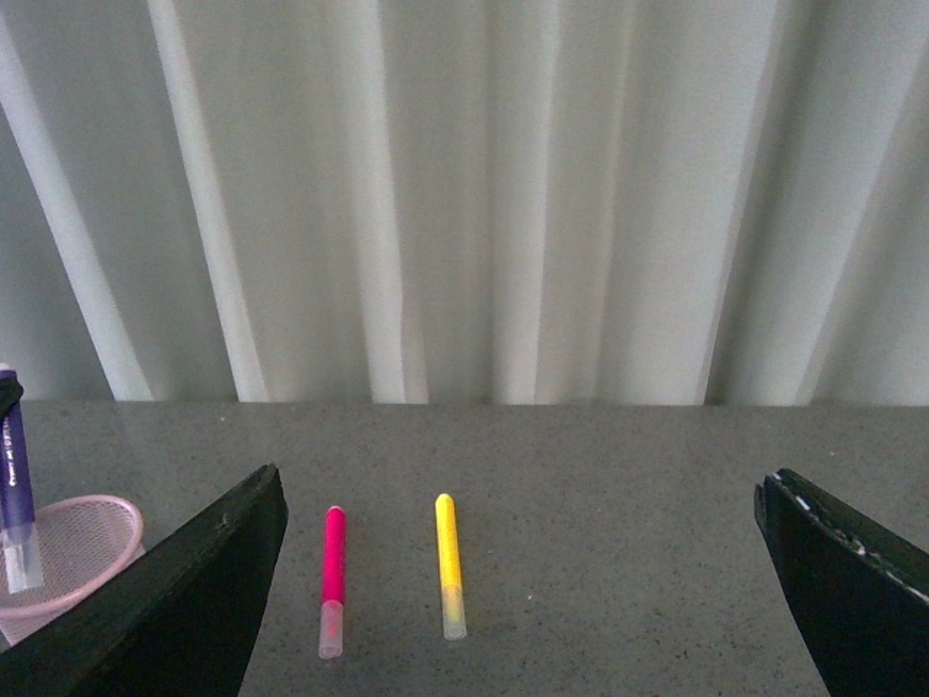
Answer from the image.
- Along the hand's own axes, what displacement gets it to the cup seen at (66, 545)?
- Left by 10.9 in, down by 9.1 in, forward by 7.5 in
- For a student exercise: find the displacement, in the gripper frame, from the fingertips to the purple pen seen at (15, 494).
- Left by 11.2 in, down by 7.1 in, forward by 7.2 in
